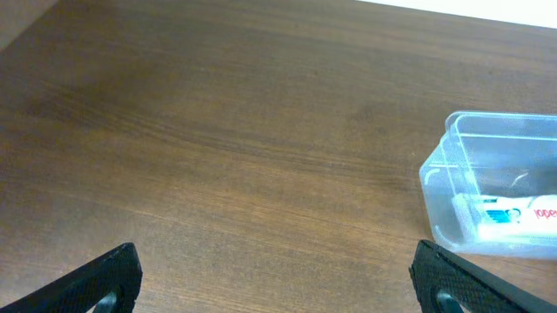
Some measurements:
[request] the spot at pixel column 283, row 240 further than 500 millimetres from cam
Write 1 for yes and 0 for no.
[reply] 0
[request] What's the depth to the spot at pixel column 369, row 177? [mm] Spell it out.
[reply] Three hundred sixty-five millimetres
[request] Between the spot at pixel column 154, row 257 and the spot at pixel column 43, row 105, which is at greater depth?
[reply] The spot at pixel column 43, row 105
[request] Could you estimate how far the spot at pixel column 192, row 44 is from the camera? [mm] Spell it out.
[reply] Four hundred ninety-two millimetres
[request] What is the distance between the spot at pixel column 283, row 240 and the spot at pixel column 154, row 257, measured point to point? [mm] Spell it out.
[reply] One hundred forty-two millimetres
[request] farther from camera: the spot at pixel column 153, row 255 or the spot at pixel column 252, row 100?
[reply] The spot at pixel column 252, row 100
